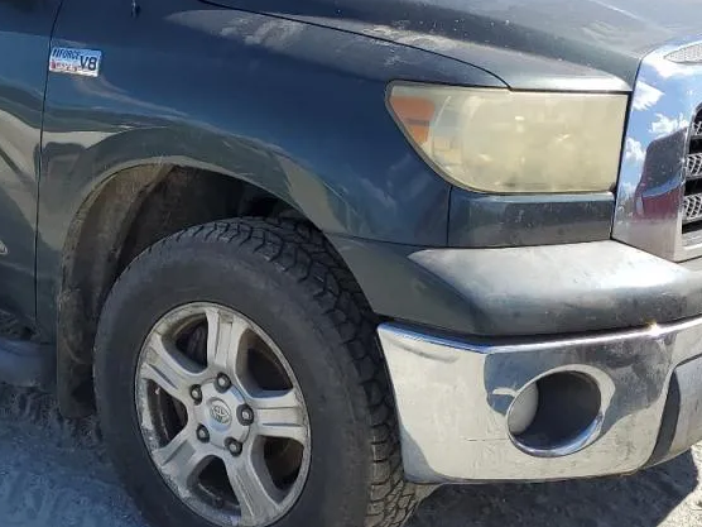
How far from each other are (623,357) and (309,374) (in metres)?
0.67

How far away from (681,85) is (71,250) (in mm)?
1591

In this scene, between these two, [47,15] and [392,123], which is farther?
[47,15]

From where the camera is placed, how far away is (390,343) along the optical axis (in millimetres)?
2630

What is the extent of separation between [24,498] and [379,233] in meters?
1.48

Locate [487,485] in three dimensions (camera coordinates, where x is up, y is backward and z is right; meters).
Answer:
(-0.64, -3.63, 0.39)

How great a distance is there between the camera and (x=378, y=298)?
2.64 meters

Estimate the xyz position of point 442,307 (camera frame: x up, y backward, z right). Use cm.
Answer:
(-9, -256, 18)

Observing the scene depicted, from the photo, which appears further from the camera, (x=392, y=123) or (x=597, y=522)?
(x=597, y=522)

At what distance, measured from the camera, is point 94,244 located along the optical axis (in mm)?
3298

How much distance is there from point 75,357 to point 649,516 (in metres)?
1.65

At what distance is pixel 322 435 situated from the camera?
2.77 meters

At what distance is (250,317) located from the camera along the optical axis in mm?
2820

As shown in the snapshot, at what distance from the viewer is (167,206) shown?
3287 millimetres

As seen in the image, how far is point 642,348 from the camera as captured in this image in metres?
2.67

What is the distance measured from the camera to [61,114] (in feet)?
10.3

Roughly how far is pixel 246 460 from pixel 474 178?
902mm

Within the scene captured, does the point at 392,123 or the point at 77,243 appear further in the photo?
the point at 77,243

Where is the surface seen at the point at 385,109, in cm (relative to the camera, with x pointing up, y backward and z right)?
(33, -263, 7)

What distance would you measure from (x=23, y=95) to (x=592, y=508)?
76.9 inches

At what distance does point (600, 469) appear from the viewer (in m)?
2.74
